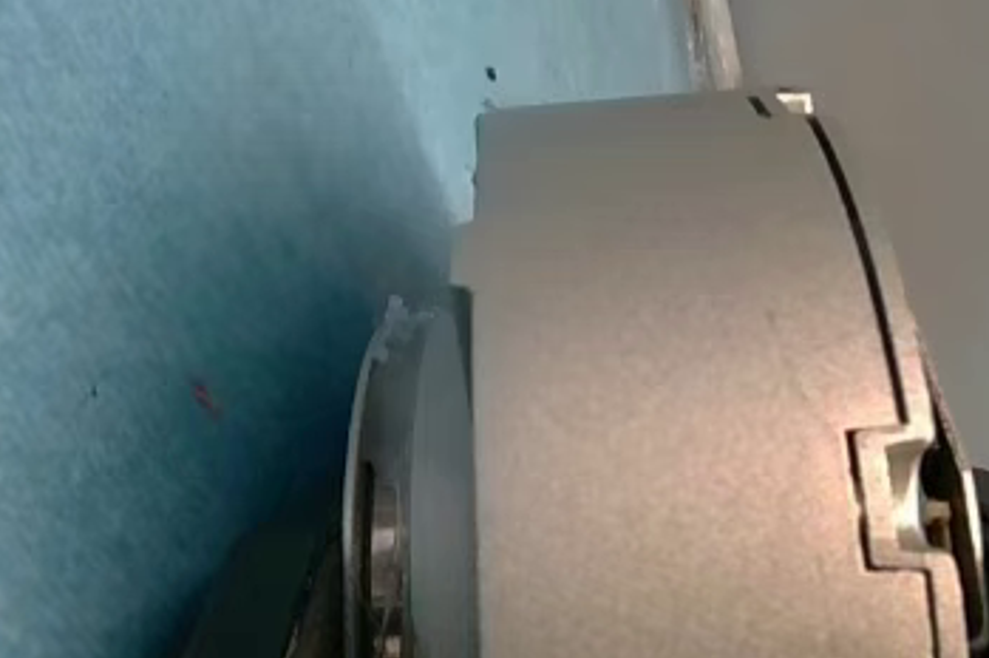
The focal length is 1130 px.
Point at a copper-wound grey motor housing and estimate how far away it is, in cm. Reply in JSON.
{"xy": [658, 531], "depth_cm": 6.7}
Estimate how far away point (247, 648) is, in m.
0.073
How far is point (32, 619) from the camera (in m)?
0.077
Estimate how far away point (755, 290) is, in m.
0.075
